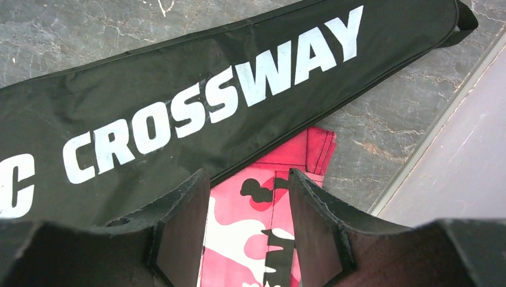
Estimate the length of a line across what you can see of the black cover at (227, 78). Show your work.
Actual size: about 16.0 cm
Edges: (213, 28), (251, 161)
Size in the image = sqrt((251 - 213)^2 + (161 - 28)^2) = 138 px
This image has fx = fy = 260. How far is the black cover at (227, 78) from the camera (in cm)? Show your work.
Distance from the camera = focal length * actual size / size in the image = 260 * 16.0 / 138 = 30.1 cm
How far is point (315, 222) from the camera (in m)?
0.087
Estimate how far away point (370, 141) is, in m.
0.324
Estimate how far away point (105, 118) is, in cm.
28.5
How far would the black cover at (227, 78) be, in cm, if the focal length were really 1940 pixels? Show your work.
Distance from the camera = focal length * actual size / size in the image = 1940 * 16.0 / 138 = 224.9 cm
